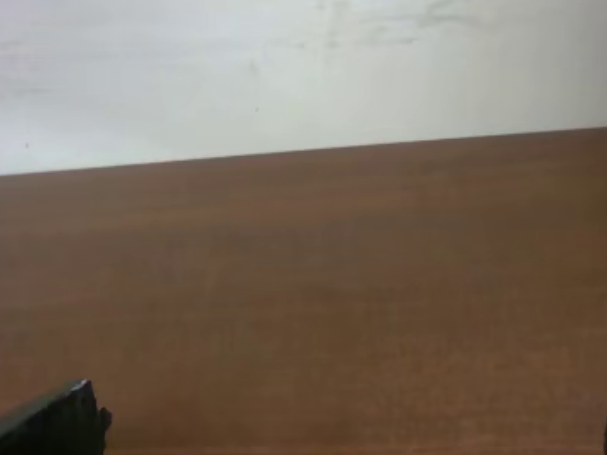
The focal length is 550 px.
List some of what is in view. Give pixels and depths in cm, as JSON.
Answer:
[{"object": "brown tabletop", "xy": [376, 278], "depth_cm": 40.7}]

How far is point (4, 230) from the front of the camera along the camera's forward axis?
0.55m

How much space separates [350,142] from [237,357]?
0.34m

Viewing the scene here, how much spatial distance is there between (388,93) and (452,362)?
0.35 meters

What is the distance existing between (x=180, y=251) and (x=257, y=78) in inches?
8.70

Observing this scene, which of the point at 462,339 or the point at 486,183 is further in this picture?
the point at 486,183

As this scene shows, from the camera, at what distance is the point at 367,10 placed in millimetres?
547

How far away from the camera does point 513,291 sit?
374 mm

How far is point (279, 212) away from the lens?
51.0cm

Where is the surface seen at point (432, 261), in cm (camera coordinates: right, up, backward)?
(9.9, -2.6, -41.5)

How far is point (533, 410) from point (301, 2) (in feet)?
1.43

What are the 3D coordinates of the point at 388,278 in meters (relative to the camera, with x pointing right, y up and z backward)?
(0.064, -0.037, -0.406)

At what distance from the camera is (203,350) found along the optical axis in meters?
0.37

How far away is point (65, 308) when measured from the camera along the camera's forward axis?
42.5 centimetres

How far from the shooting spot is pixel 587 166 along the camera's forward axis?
519 mm

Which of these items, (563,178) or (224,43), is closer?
(563,178)

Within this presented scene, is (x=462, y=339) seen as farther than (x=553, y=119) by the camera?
No

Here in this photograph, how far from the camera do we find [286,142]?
2.060 feet
